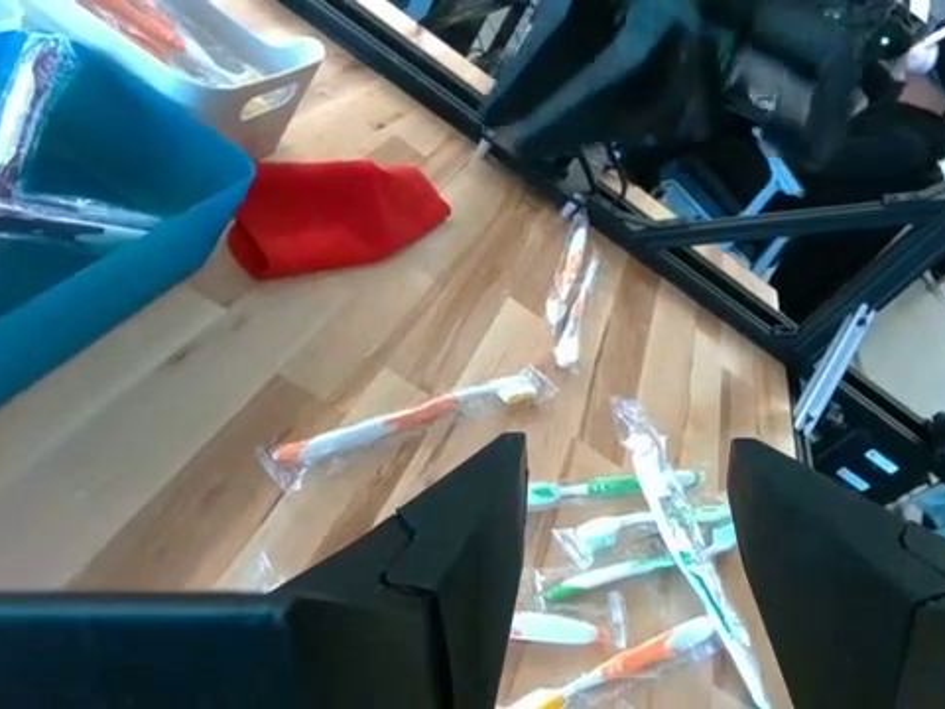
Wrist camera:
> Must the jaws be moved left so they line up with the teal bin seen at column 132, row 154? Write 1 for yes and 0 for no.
1
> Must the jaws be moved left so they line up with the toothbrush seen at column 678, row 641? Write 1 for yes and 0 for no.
0
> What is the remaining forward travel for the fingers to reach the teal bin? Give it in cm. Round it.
27 cm or so.
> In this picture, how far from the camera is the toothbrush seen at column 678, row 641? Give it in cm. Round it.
That's 38 cm.
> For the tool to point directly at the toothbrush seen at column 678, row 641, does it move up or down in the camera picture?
Head down to aim at the toothbrush seen at column 678, row 641.
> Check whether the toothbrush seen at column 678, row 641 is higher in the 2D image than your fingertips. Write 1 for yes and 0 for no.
0.
